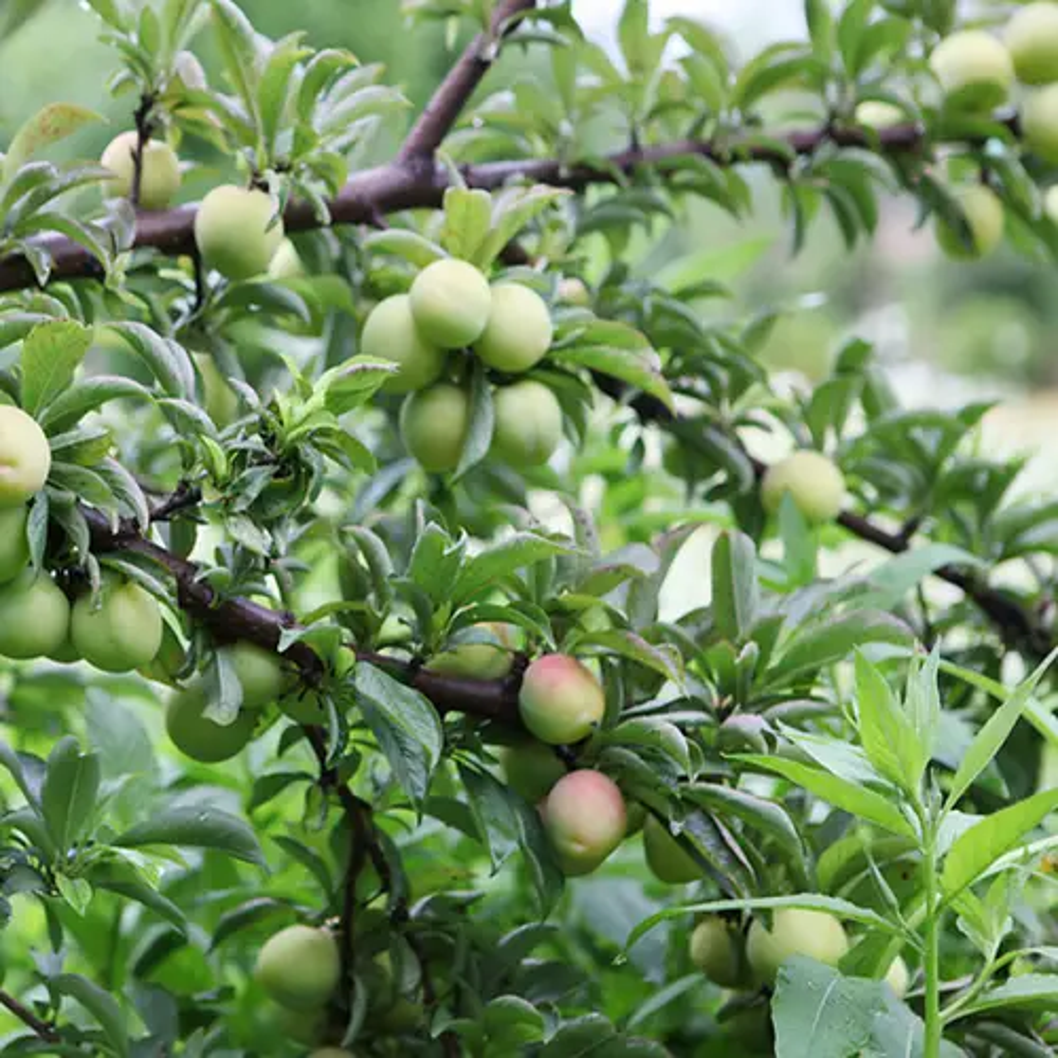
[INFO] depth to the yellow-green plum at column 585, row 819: 946 mm
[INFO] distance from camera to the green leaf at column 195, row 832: 959 mm
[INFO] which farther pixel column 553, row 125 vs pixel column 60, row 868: pixel column 553, row 125
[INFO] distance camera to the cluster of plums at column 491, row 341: 1009 mm
